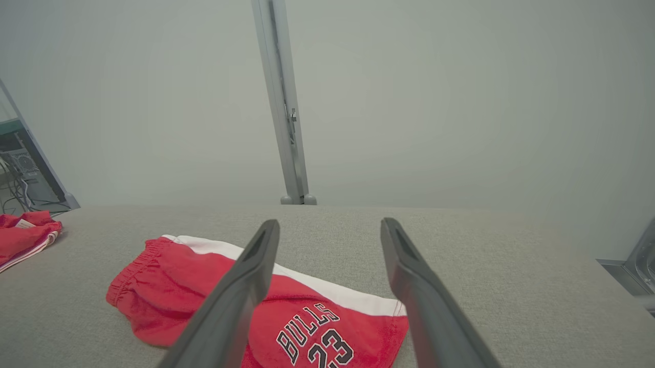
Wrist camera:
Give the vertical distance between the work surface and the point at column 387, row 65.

approximately 23 cm

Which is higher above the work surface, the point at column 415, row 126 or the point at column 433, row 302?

the point at column 433, row 302

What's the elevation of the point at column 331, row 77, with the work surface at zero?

approximately 22 cm

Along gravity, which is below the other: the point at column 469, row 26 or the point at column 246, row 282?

the point at column 246, row 282

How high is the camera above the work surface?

approximately 23 cm

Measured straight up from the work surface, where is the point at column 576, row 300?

approximately 0 cm

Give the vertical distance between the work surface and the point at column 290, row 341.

approximately 3 cm

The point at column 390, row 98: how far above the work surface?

approximately 16 cm

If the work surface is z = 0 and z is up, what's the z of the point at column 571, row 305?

approximately 0 cm

